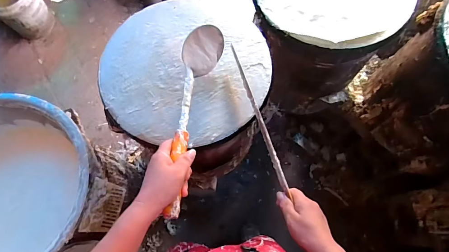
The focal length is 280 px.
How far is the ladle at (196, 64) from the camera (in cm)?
50.5
